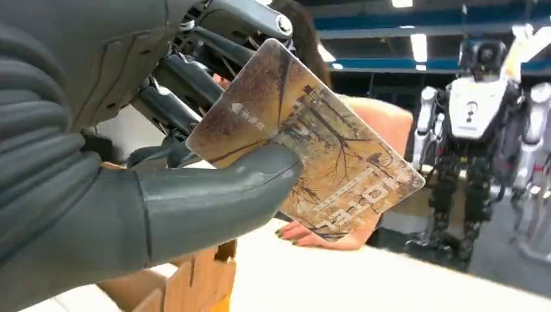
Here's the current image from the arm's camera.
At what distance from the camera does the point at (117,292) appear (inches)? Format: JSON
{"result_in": 7.0}
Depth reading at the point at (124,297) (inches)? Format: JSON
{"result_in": 6.9}
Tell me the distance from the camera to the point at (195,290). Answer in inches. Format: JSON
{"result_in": 7.6}
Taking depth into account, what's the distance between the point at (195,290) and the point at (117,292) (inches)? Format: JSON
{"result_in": 1.9}
